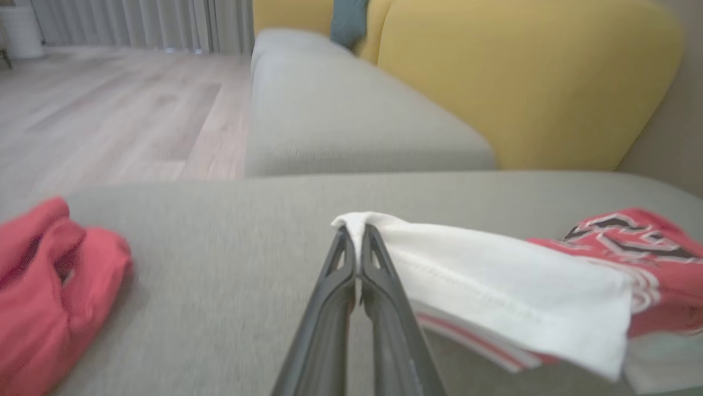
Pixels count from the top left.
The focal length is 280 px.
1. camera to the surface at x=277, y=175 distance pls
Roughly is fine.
Somewhere near 52 centimetres.
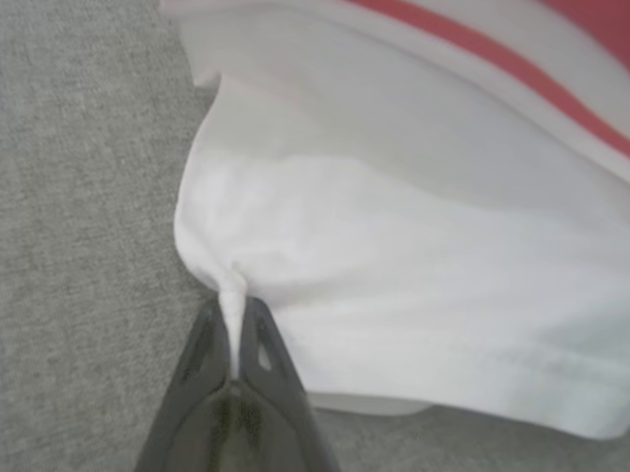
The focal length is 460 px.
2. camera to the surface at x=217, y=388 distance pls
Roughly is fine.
Somewhere near 7 centimetres.
